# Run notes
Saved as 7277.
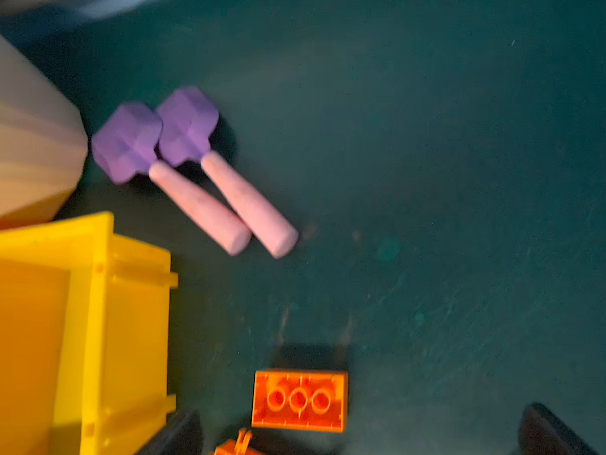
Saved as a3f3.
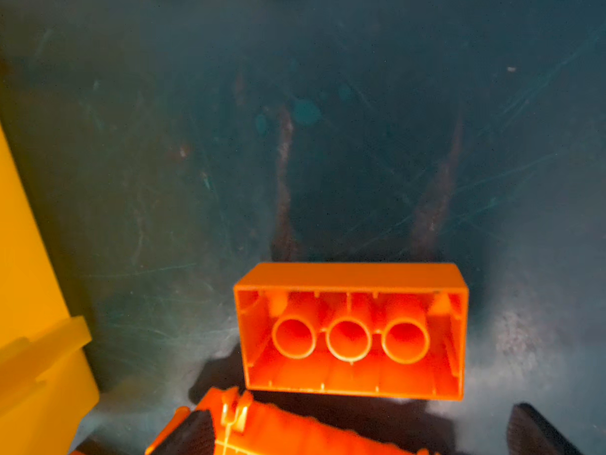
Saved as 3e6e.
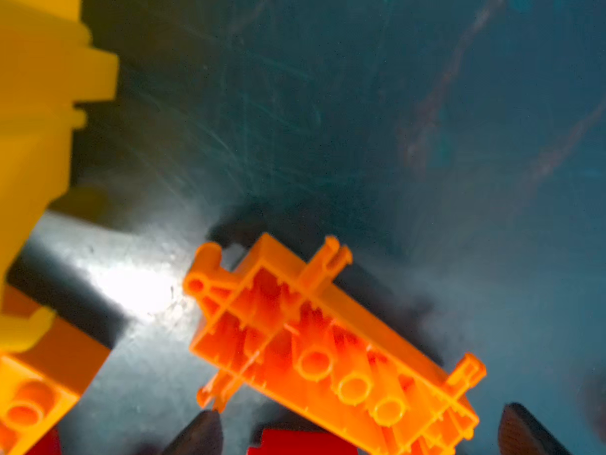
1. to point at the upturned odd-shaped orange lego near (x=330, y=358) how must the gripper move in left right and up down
Left: 0.4 cm, up: 1.4 cm
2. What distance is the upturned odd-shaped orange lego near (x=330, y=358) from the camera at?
9.7 cm
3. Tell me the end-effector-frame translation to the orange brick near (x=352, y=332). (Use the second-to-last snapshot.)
Right: 0.3 cm, up: 2.1 cm, forward: 1.4 cm
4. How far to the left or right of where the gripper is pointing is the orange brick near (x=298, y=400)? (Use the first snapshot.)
Left: 3.2 cm
